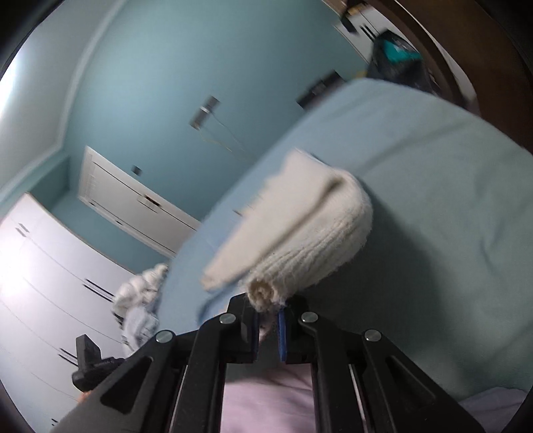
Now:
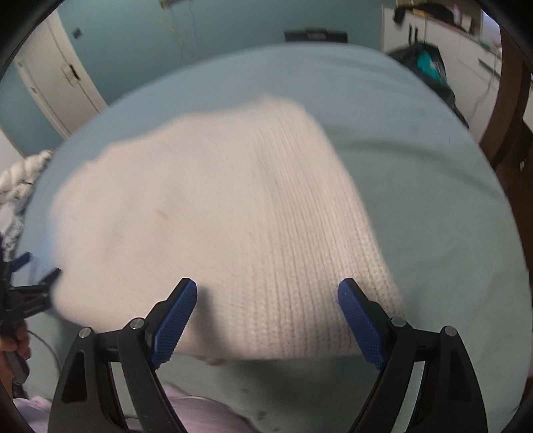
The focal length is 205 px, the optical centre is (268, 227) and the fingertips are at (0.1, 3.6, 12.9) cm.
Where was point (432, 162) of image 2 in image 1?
[409, 147]
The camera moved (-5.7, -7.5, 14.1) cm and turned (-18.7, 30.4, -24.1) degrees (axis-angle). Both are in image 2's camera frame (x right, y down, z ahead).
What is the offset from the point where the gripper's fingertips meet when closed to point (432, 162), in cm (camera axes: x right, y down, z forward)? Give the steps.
In image 1: (409, 147)
Lens distortion: significant, but it mostly cancels in the depth
Without the rotation = (409, 147) rotated by (18.7, -30.4, 24.1) degrees = (323, 129)
Parallax in x = 323 - 432 = -109 px
Pixels from centre = 323 - 268 = 55 px
Depth = (focal length · move right - pixels from centre · move ahead) / parallax = (205 · (-5.7) - 55 · 14.1) / (-109) = (-1168.5 - 775.5) / (-109) = -1944 / (-109) = 17.8 cm
Right of the camera ≈ 19.5 cm
Down from the camera ≈ -7.7 cm
Offset = (right, down, depth) - fingertips = (19.5, -7.7, 17.8) - (0.1, 3.6, 12.9) = (19.4, -11.3, 4.9) cm
If I closed now, would that point be between the fingertips? no
